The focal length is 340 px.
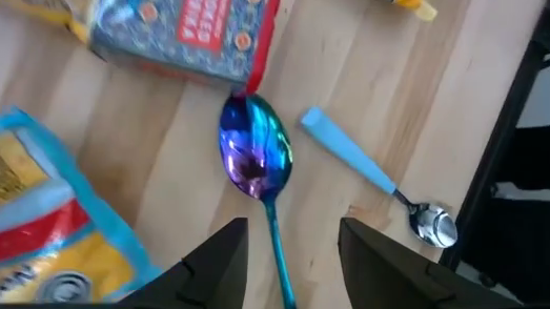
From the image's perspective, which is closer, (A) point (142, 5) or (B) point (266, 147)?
(A) point (142, 5)

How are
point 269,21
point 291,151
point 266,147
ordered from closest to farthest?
point 269,21
point 266,147
point 291,151

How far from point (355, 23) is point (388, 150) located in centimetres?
9.0

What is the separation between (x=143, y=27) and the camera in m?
0.15

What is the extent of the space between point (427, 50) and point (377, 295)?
0.22 meters

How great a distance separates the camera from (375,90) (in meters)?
0.24

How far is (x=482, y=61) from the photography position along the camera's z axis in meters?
0.26

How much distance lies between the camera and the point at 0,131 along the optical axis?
0.14m

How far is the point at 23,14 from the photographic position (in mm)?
174

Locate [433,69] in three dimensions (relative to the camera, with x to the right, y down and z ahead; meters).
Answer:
(0.114, -0.061, 0.251)

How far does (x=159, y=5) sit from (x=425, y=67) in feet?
0.61

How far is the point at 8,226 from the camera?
0.15 metres

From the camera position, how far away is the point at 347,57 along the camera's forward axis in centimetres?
23.0

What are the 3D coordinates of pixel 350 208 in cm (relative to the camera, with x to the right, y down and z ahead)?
(5.4, 3.9, 24.4)

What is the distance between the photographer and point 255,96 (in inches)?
7.87

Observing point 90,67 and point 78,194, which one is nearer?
point 78,194

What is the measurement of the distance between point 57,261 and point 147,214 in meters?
0.06

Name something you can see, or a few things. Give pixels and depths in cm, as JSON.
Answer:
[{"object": "blue-handled spoon", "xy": [368, 173], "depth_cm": 23.5}, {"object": "iridescent spoon", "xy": [255, 160], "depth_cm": 19.5}, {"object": "blue-and-yellow bag", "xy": [12, 221], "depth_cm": 14.7}]
